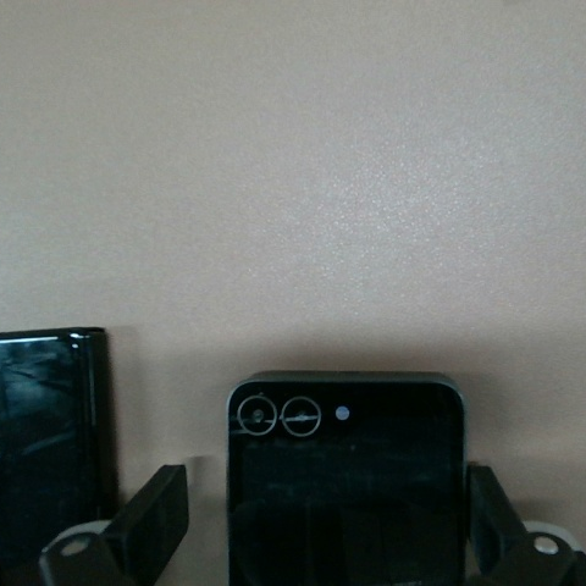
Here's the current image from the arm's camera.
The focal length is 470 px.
<question>Relative to the gripper, how far over to the left or right is the long black slab phone at (29, 447) (cm)?</question>
<answer>9.4 cm left</answer>
<question>Could you work out how far sideways the hand must move to line up with the small squarish black phone at (347, 471) (cm)?</question>
<answer>0.8 cm right</answer>
<question>Up or down, in the image from the gripper's camera, to point the fingers at the small squarish black phone at (347, 471)?</question>
<answer>up</answer>
